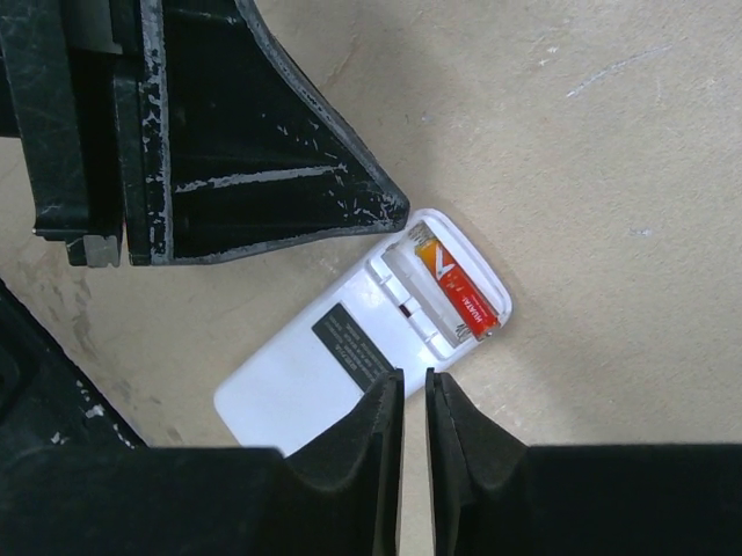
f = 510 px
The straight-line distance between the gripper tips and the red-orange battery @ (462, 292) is 1.7 inches.
